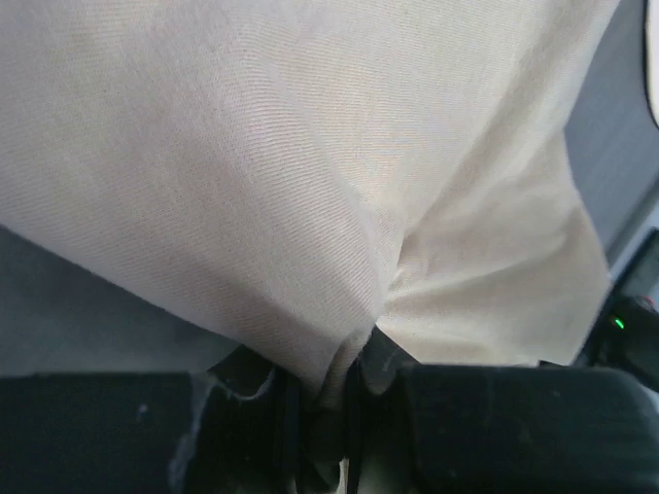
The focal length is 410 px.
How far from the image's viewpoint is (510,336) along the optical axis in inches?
8.72

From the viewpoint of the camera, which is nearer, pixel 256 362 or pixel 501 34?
pixel 256 362

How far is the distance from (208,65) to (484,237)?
155 millimetres

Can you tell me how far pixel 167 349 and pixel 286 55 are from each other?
0.100m

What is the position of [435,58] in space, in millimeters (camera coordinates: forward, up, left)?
(154, 74, -40)

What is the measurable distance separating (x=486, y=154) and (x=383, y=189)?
6.2 centimetres

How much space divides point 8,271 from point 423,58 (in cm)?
14.9

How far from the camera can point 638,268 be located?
1.168ft

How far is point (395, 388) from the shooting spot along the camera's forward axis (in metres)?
0.042

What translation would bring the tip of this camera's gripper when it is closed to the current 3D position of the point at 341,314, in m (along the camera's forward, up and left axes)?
(-0.044, 0.001, -0.006)

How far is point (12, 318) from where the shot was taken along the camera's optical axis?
10.4cm

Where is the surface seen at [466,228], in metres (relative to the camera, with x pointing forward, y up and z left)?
(0.196, 0.010, -0.066)

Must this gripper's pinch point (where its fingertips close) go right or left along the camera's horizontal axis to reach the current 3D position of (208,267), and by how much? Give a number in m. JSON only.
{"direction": "left", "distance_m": 0.026}

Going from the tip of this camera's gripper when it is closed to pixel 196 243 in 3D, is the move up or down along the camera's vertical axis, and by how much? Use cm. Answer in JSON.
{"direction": "up", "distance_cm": 2.0}

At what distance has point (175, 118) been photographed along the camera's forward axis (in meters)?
0.093

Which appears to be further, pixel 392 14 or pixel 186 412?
pixel 392 14

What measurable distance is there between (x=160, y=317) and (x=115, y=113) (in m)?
0.065

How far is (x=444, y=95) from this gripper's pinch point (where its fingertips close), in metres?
0.095

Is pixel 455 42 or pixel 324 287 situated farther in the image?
pixel 455 42

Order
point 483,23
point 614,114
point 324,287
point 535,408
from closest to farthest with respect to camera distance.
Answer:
1. point 535,408
2. point 324,287
3. point 483,23
4. point 614,114

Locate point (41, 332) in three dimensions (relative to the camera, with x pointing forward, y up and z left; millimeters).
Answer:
(110, -23, 79)

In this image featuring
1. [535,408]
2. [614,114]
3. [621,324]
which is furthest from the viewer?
[621,324]

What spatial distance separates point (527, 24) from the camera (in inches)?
6.80

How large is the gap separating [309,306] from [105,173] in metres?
0.056

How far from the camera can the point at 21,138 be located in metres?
0.080

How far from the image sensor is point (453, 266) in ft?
0.626

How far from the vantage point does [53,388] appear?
1.29 inches
